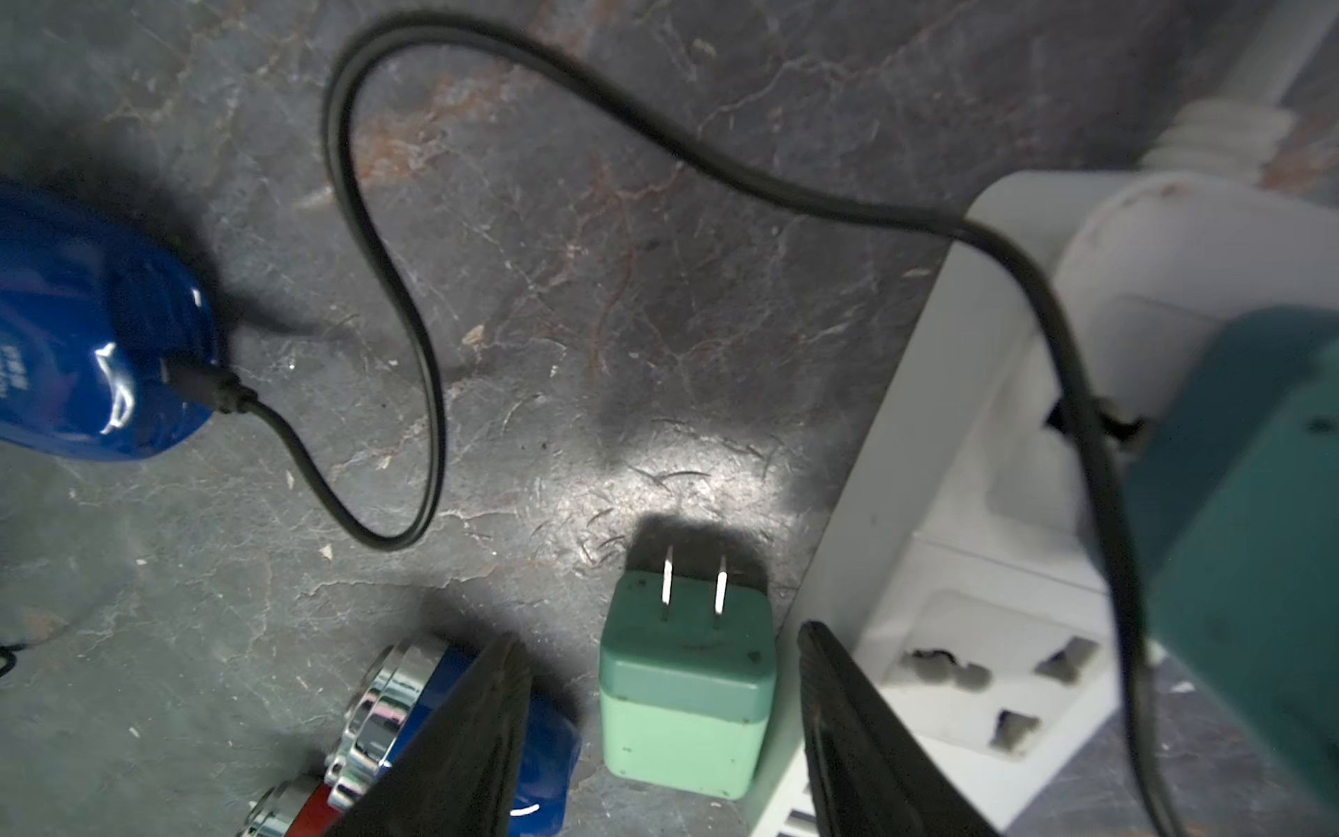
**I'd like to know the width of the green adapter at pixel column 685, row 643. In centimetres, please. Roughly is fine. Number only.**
4

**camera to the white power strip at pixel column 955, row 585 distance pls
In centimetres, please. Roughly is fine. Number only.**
8

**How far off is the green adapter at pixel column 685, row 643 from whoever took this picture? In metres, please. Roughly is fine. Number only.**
0.11

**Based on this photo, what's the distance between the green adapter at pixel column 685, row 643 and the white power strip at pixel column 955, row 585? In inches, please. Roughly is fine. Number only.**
2

